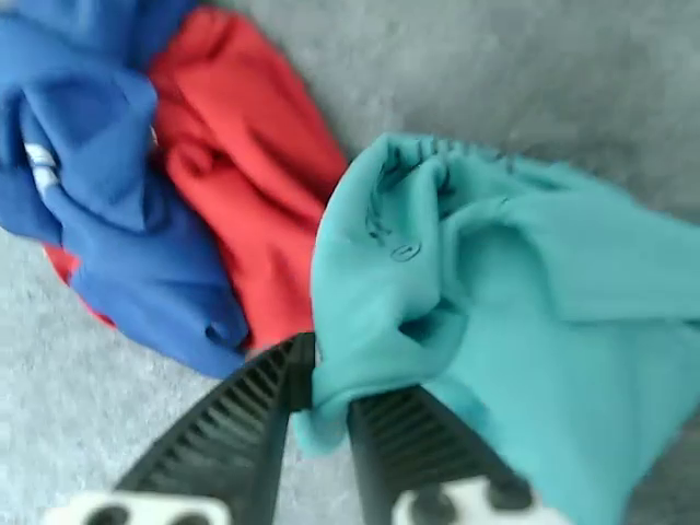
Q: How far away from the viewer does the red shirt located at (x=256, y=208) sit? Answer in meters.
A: 0.186
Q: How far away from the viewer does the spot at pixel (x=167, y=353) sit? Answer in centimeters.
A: 21.9
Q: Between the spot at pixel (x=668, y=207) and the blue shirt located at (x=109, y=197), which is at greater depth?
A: spot at pixel (x=668, y=207)
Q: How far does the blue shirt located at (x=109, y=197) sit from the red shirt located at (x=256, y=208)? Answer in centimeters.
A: 5.0
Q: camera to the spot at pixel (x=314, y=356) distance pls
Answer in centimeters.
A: 12.3
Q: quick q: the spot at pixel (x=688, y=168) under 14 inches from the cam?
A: yep
